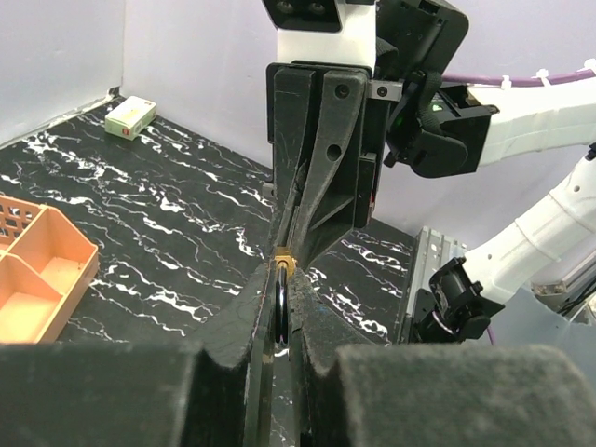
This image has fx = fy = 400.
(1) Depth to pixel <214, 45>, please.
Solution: 78.1 centimeters.
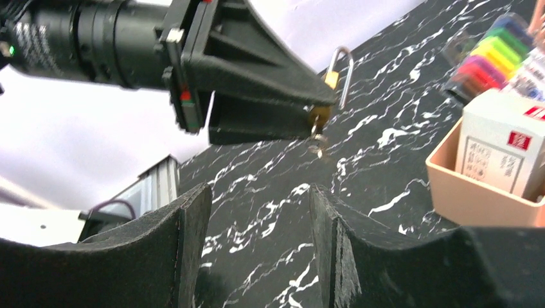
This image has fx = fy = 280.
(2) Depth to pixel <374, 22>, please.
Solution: 62.9 centimeters.
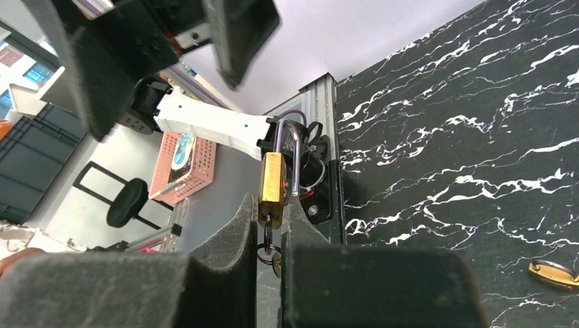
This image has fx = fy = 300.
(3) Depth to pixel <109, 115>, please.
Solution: 18.5 centimeters.
